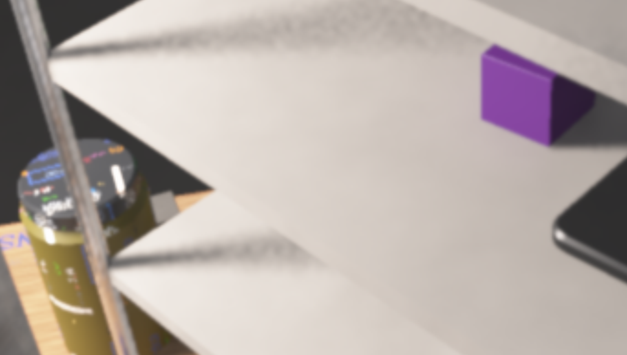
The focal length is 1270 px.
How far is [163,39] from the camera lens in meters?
0.599

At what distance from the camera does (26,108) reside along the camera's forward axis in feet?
7.701

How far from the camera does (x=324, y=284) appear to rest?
65.6 centimetres

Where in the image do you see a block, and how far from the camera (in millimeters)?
(531, 96), 499 millimeters

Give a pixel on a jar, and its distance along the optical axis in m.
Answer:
[68, 251], 0.751 m

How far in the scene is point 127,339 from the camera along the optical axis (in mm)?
717
